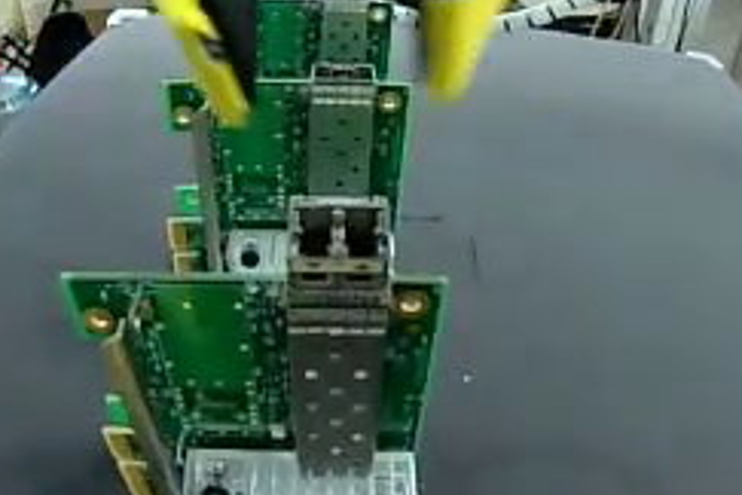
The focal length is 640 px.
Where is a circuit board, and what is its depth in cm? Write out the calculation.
Location: (267, 160)
Opposite edges: (212, 155), (404, 155)
Size in the image = 404 - 212 = 192 px
Actual size ≈ 5.3 cm
Distance from the camera = focal length · actual size / size in the image = 640 · 5.3 / 192 = 17.7 cm
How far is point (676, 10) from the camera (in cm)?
222.6
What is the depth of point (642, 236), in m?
0.385
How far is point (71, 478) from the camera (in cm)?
22.5
